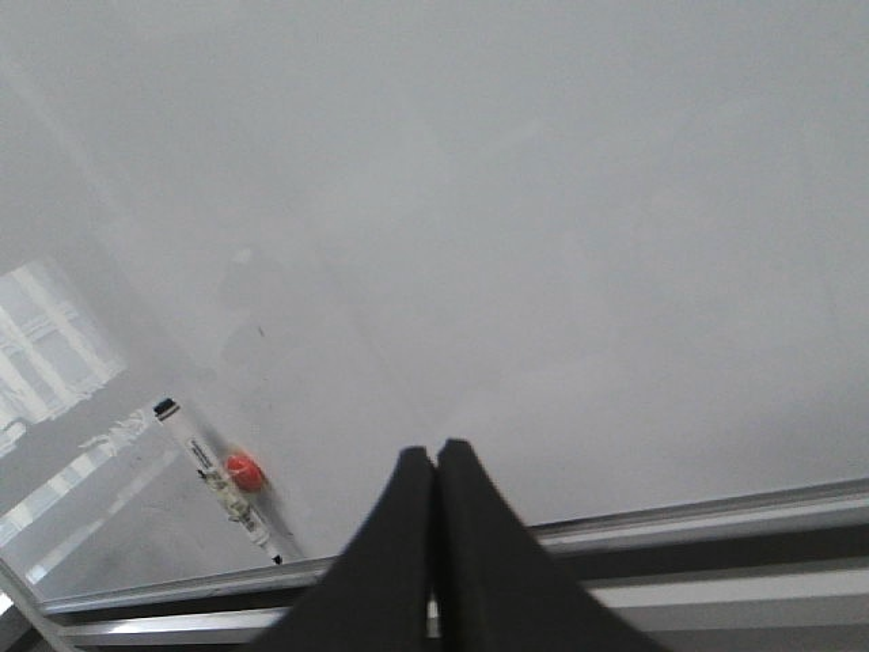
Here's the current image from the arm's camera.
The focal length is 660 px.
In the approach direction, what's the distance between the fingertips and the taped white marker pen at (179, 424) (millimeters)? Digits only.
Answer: 302
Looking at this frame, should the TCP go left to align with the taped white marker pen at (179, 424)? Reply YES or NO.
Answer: YES.
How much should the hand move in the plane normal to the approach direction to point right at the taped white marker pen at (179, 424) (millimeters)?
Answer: left: 173, down: 160
